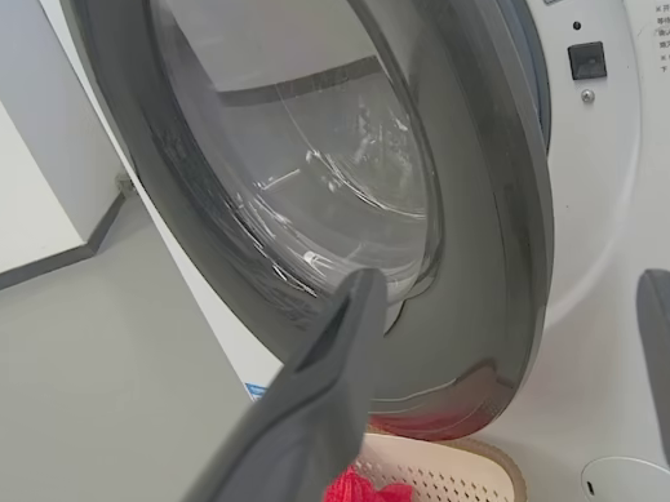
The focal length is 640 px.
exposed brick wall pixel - No exposed brick wall visible
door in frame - True
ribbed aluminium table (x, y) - Not found
